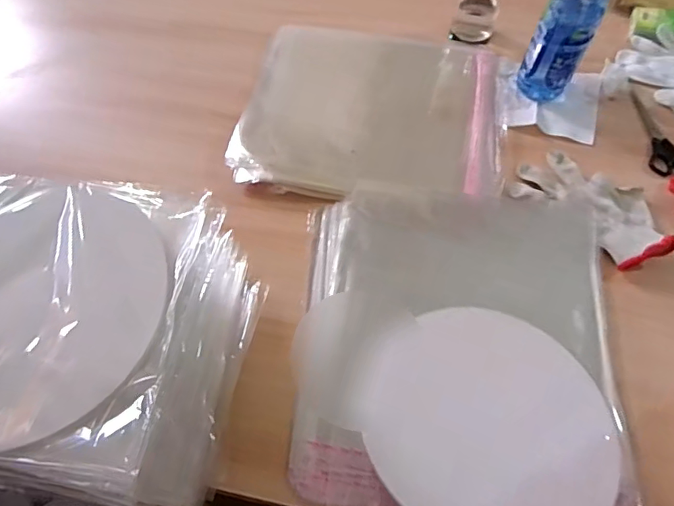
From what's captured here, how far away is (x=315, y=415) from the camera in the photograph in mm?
534

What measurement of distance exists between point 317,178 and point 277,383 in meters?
0.275

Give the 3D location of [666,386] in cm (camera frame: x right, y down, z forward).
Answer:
(32.9, 13.4, 55.7)

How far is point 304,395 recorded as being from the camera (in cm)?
54.2

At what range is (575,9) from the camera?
0.672m

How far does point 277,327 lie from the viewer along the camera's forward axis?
0.579 meters

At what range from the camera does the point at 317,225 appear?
65.6cm

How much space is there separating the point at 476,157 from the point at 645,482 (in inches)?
15.64

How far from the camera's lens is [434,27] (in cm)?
104.7

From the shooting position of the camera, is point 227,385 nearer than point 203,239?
No

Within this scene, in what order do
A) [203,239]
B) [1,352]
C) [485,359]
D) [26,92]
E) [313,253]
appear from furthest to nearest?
1. [26,92]
2. [313,253]
3. [485,359]
4. [203,239]
5. [1,352]

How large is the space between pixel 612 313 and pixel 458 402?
0.658 ft

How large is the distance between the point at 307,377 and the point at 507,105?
1.588ft

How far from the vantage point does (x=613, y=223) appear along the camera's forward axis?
2.122ft

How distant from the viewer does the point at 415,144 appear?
70.8 centimetres

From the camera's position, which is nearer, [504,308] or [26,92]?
[504,308]

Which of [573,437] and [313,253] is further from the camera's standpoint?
[313,253]

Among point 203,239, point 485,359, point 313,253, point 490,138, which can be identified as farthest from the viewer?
point 490,138

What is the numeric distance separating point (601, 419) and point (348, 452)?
0.248 metres

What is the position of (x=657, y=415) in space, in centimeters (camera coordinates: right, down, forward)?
(31.2, 15.9, 54.4)

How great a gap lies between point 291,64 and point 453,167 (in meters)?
0.292

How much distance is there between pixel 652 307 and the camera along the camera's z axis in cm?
60.5

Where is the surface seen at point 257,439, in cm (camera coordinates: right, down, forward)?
(-8.3, 19.0, 52.0)
